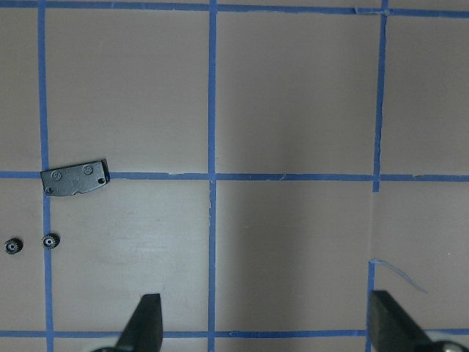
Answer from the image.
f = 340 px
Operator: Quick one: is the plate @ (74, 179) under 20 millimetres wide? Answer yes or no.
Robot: no
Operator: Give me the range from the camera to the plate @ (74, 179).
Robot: ~481 millimetres
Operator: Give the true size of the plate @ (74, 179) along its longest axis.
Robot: ~92 millimetres
